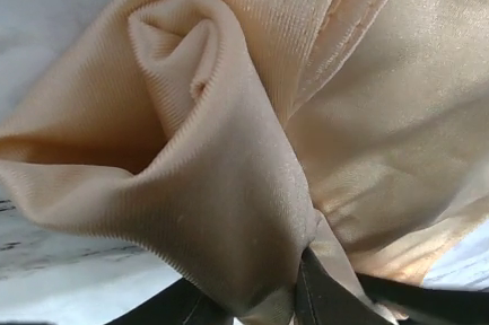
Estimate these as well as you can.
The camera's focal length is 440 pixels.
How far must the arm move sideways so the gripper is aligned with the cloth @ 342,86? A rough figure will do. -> Right by 2 cm.
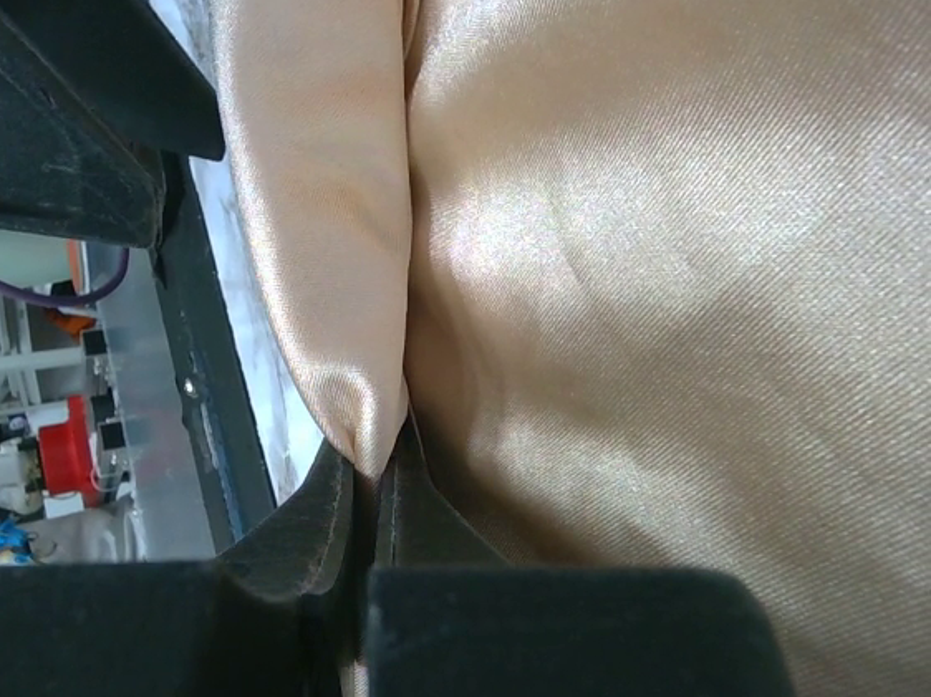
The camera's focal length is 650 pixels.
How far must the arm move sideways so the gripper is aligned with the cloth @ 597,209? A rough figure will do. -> Right by 3 cm.
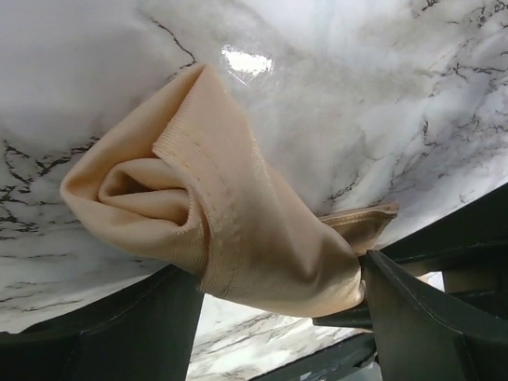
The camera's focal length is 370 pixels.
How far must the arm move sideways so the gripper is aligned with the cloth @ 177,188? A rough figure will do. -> Left by 2 cm.
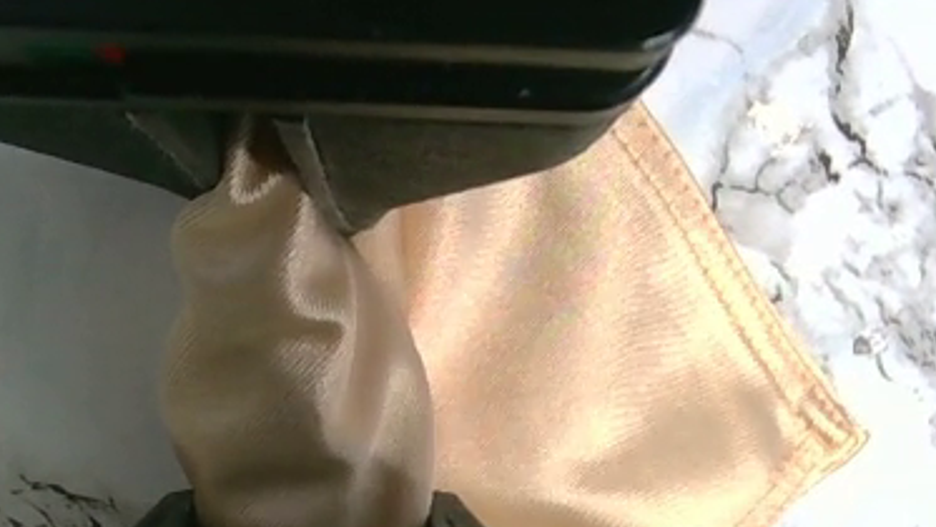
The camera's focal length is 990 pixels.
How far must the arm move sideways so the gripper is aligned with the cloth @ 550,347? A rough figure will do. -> Right by 4 cm.
